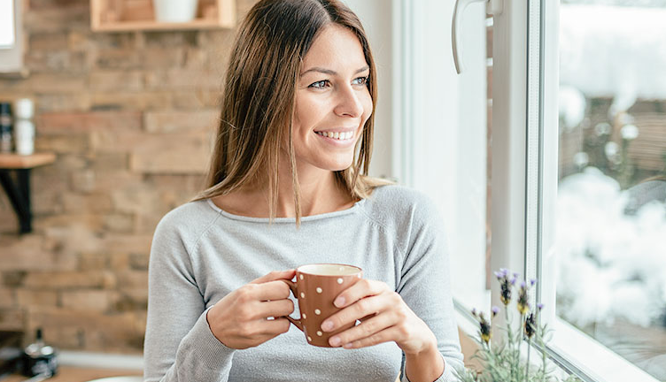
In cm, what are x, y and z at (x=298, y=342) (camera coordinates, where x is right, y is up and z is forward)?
(-6, -25, 106)

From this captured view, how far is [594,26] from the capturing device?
0.87 m

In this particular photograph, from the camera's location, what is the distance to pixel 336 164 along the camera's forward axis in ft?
3.37

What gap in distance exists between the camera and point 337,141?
1.02 meters

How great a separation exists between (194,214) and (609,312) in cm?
70

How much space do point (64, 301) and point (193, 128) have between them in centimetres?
87

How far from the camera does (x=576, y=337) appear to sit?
93 cm

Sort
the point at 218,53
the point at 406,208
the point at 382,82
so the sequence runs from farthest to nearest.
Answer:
1. the point at 218,53
2. the point at 382,82
3. the point at 406,208

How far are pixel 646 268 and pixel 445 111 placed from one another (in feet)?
3.24

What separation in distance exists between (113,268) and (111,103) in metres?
0.63

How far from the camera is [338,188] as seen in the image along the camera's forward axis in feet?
3.96

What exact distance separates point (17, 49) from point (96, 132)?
43 centimetres

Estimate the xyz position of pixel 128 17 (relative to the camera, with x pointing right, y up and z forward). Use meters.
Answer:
(-0.75, 0.64, 2.34)

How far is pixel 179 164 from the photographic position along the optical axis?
2.38 meters

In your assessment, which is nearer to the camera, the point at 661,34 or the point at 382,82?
the point at 661,34

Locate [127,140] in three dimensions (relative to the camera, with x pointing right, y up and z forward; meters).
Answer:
(-0.77, 0.19, 2.41)

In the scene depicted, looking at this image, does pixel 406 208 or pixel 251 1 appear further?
pixel 251 1

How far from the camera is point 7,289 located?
100.0 inches

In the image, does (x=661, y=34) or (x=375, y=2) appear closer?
(x=661, y=34)

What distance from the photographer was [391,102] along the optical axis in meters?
1.94

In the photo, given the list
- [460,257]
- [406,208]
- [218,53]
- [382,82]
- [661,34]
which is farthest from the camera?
[218,53]

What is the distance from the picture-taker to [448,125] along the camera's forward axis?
1.68 metres

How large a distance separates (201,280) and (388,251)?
1.07 feet
